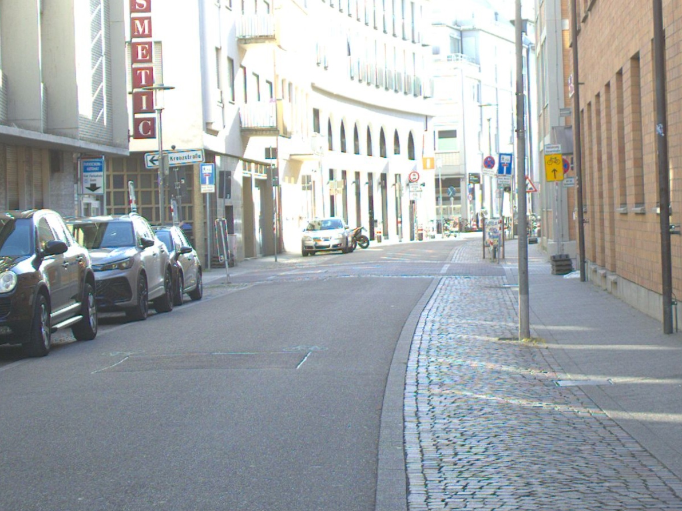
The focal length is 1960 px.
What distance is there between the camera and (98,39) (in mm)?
42822

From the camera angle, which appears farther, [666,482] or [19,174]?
[19,174]

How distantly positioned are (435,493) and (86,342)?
14.2 meters

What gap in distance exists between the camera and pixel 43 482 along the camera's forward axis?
424 inches

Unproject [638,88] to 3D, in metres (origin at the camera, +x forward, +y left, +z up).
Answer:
(30.22, -4.59, 2.56)

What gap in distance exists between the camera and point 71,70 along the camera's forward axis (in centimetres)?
4028

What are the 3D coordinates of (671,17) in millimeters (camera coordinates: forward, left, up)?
(21788, -3674, 2633)

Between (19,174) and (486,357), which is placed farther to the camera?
(19,174)

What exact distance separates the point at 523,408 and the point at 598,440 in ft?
7.32

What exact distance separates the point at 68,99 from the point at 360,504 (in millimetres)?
31232

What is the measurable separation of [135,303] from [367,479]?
735 inches

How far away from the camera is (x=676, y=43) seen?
2193 cm

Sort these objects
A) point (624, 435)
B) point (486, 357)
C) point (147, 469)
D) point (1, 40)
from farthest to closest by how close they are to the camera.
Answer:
point (1, 40) → point (486, 357) → point (624, 435) → point (147, 469)

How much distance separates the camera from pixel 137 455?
12021 millimetres

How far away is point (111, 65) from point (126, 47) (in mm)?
2215

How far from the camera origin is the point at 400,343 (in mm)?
21926

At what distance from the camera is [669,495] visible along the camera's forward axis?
10.2 metres

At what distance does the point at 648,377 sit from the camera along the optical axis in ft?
57.1

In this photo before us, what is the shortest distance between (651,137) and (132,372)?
36.2ft

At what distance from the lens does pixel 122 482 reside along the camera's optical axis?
426 inches

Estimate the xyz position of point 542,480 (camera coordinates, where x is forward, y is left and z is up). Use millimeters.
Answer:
(10770, -1106, -1226)

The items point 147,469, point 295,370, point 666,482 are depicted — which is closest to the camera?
point 666,482

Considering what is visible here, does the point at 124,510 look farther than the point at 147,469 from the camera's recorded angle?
No
